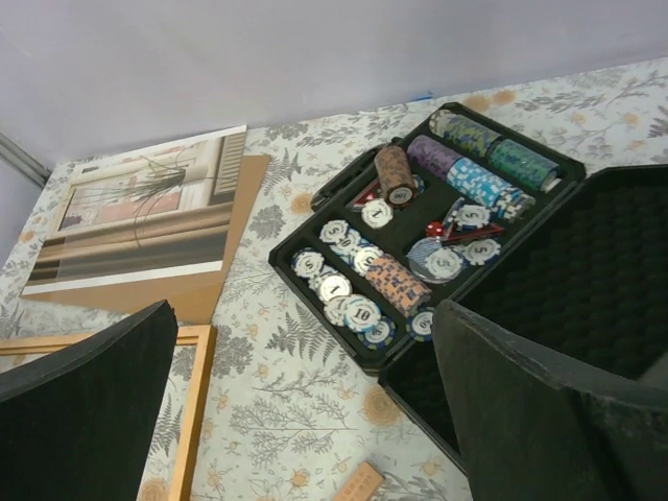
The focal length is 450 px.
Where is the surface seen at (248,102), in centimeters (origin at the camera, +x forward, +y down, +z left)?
(75.3, -24.8, 14.4)

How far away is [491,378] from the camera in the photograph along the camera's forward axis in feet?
0.34

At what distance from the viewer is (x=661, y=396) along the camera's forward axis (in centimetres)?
7.6

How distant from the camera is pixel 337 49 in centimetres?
65.9

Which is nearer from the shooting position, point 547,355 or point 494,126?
point 547,355

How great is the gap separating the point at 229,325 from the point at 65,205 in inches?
19.13

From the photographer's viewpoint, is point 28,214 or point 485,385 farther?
point 28,214

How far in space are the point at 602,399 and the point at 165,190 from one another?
789mm

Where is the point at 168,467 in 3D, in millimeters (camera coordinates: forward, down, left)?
(520, 258, 197)

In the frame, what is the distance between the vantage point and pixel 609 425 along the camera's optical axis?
0.07 m

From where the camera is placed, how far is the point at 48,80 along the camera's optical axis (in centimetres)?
73.4

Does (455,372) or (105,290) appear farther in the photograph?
(105,290)

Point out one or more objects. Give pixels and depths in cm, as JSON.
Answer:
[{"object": "open poker chip case", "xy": [589, 271], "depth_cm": 39.7}]

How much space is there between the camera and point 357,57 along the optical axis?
2.195 ft

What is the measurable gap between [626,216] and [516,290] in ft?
0.38

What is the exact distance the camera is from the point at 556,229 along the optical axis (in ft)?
1.55

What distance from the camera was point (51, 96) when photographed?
765 mm

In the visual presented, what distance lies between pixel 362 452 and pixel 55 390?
0.44 meters
